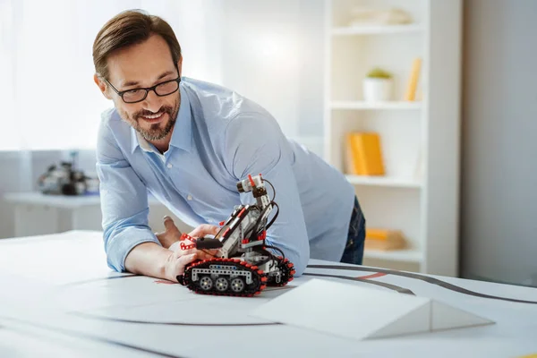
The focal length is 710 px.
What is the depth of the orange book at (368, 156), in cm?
403.1
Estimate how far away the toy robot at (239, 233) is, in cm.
144.3
